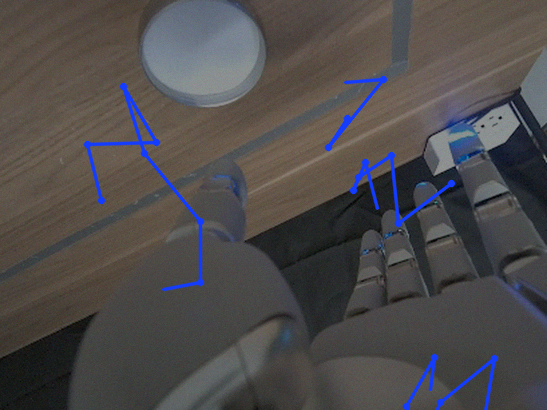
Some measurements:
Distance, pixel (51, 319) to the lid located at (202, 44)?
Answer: About 629 millimeters
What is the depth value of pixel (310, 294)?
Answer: About 647 millimeters
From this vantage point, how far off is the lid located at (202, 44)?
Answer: About 219 millimeters
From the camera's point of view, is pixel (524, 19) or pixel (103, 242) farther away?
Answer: Pixel (103, 242)
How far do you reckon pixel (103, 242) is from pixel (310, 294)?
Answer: About 396 millimeters
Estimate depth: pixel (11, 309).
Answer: About 537 millimeters
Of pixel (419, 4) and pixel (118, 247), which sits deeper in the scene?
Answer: Pixel (118, 247)
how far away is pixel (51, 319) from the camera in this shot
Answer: About 634 millimeters
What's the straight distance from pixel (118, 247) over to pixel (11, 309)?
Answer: About 230 millimeters
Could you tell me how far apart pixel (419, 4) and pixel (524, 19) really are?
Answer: About 136 millimeters
